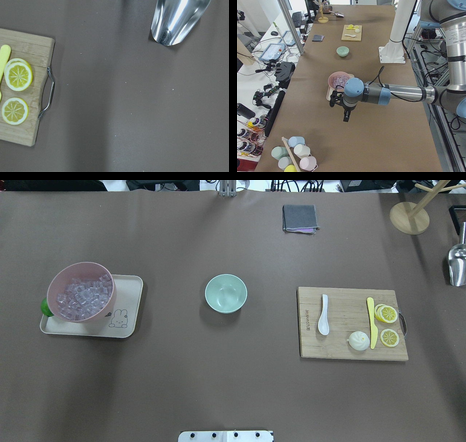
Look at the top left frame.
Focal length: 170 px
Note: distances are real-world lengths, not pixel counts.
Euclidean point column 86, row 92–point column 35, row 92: 11 cm
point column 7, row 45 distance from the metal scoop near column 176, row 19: 36 cm
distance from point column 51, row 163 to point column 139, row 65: 30 cm
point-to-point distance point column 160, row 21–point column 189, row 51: 9 cm
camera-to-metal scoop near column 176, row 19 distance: 33 cm
